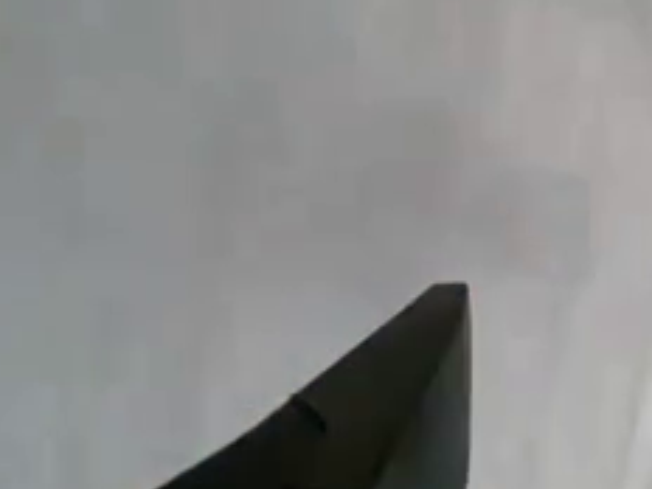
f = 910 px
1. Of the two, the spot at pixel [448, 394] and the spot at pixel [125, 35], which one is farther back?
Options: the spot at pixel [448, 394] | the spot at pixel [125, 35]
the spot at pixel [125, 35]
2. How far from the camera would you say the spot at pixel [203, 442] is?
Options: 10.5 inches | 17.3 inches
10.5 inches
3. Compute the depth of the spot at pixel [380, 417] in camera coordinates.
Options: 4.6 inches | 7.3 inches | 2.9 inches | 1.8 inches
2.9 inches
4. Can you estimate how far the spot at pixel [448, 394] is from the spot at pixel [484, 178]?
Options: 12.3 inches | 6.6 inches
6.6 inches
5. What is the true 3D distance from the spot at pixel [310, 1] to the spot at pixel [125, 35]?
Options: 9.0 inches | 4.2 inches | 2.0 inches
2.0 inches
